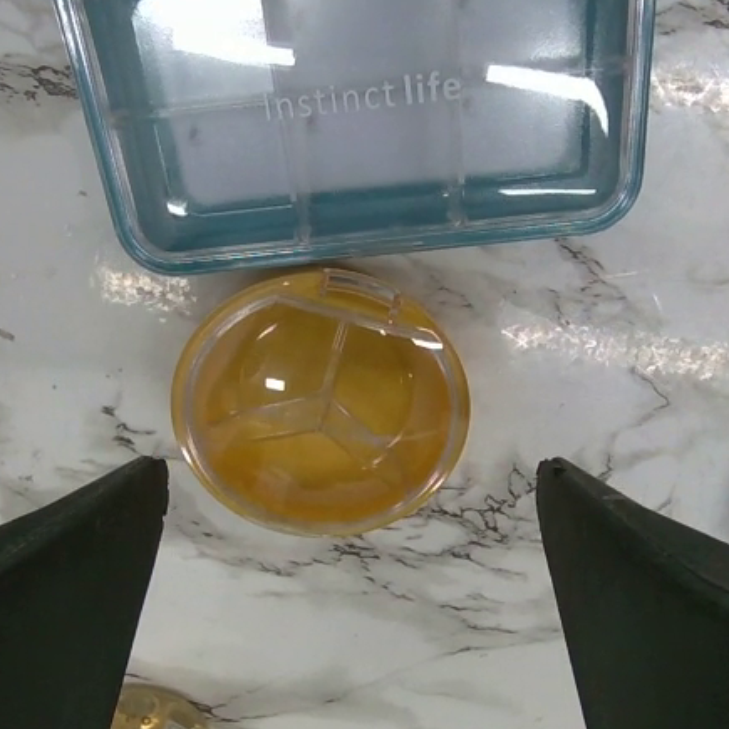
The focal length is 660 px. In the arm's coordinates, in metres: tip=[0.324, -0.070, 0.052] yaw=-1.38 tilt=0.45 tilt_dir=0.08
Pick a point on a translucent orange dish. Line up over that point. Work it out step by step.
Translucent orange dish: pixel (324, 398)
Spot straight below the gripper: (348, 415)
Error right in the picture ≈ -0.006 m
Error up in the picture ≈ 0.005 m
Picture right, in the arm's axes = (cos(yaw), sin(yaw)) = (cos(-1.38), sin(-1.38)) = (0.190, -0.982)
Picture up, in the arm's axes = (-sin(yaw), cos(yaw)) = (0.982, 0.190)
Move = error right × picture right + error up × picture up = -0.006 × (0.190, -0.982) + 0.005 × (0.982, 0.190) = (0.004, 0.007) m
Target = tip + move = (0.324, -0.070) + (0.004, 0.007) = (0.328, -0.063) m
Length of the move = √(0.004² + 0.007²) = 0.008 m
Lined up already (within 0.02 m)? 0.008 < 0.02, so yes
